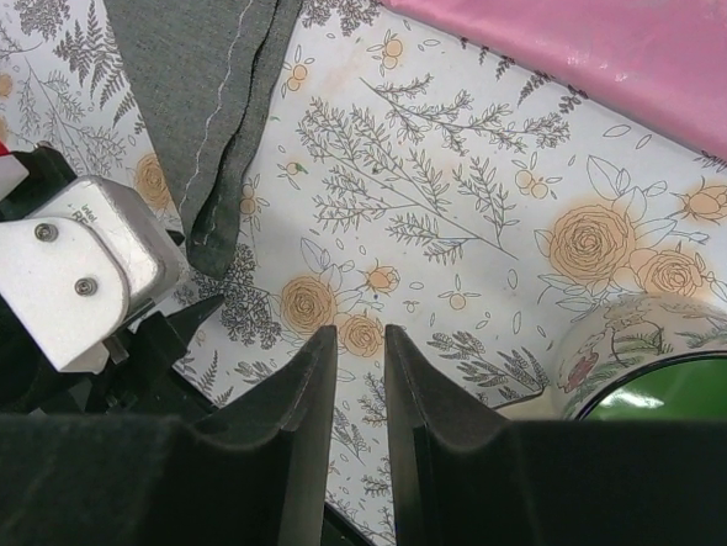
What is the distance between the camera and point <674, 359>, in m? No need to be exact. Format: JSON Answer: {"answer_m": 0.15}
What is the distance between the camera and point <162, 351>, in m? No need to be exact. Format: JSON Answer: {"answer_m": 0.20}
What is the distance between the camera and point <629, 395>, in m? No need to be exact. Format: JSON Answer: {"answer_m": 0.16}
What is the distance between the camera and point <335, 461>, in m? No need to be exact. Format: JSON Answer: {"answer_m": 0.32}
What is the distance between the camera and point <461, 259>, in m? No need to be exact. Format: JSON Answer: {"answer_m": 0.28}
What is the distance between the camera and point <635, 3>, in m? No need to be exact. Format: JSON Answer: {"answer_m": 0.23}
